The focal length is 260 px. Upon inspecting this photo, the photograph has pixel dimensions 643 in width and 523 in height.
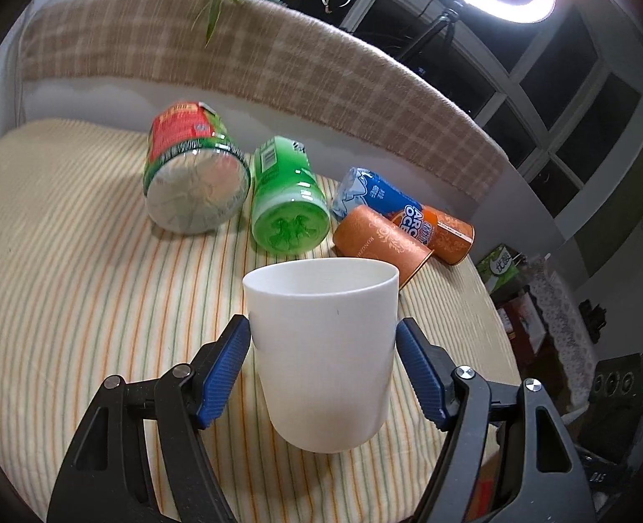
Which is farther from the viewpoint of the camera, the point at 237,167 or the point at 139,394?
the point at 237,167

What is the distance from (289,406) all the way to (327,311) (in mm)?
52

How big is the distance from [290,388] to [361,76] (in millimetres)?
342

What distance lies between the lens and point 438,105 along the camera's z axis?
1.002ft

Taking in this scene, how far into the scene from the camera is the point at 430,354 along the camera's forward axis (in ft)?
0.282

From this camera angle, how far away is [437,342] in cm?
25.5

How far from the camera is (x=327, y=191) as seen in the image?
1.107 ft

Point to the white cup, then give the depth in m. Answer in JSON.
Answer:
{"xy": [323, 349], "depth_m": 0.090}

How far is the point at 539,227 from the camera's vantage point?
629mm

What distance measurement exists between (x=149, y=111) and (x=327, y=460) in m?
0.425

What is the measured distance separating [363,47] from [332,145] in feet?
0.513

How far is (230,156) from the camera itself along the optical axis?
155mm

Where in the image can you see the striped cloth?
(92, 262)

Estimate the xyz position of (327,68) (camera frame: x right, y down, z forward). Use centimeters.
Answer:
(0.8, -23.8, 25.3)

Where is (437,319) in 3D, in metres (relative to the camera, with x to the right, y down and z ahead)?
(0.138, 0.070, 0.279)

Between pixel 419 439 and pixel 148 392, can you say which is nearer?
pixel 148 392

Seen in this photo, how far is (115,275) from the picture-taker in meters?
0.140

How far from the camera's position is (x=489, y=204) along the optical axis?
50.7cm

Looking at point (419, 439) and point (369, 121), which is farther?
point (369, 121)
